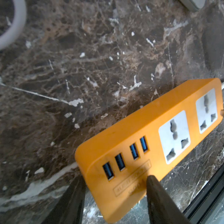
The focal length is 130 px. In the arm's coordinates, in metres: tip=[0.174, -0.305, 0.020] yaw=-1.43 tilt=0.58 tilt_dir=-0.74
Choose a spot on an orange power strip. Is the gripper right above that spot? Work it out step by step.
Orange power strip: at (149, 136)
Where the gripper would land: (114, 182)
Offset right in the image: about 0.025 m
Offset up in the image: about 0.033 m
Image right, in the arm's axes = (cos(yaw), sin(yaw)) = (cos(-1.43), sin(-1.43)) = (0.140, -0.990)
Image up, in the arm's axes = (-sin(yaw), cos(yaw)) = (0.990, 0.140)
Move = offset right * image right + offset up * image up = 0.025 * (0.140, -0.990) + 0.033 * (0.990, 0.140) = (0.036, -0.020) m
New position = tip + move = (0.174, -0.305) + (0.036, -0.020) = (0.210, -0.325) m
Length of the move = sqrt(0.036^2 + (-0.020)^2) = 0.041 m
Lined up (within 0.02 m)? 0.041 >= 0.02, so no
